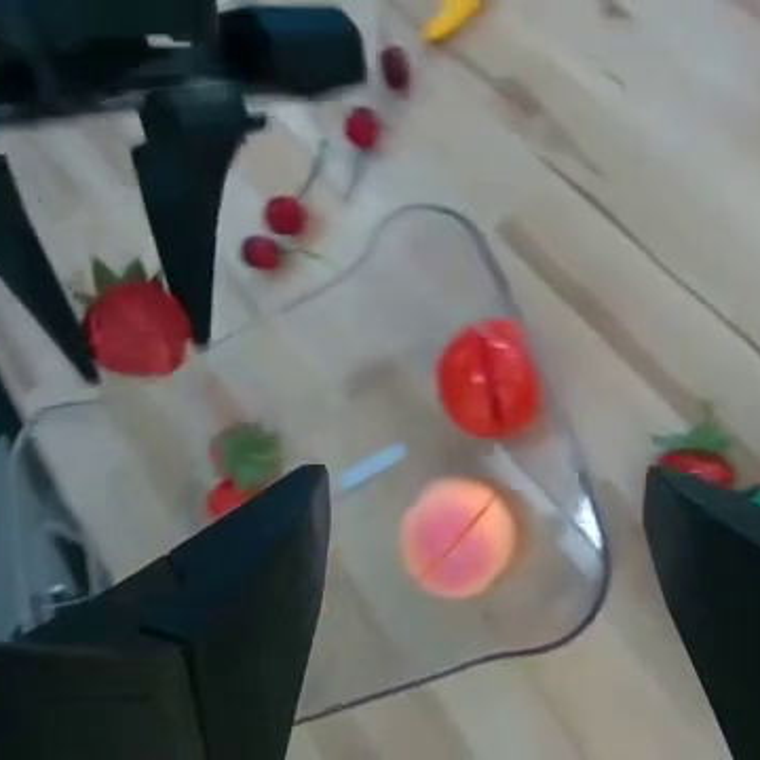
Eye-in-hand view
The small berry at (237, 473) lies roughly 11.9 in from the fingertips.
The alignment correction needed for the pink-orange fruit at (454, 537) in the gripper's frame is 0.2 in left and 4.6 in down.
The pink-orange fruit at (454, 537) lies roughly 7.9 in from the fingertips.
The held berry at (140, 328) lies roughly 5.8 in from the fingertips.
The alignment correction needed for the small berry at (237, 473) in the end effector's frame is 4.9 in left and 5.1 in down.
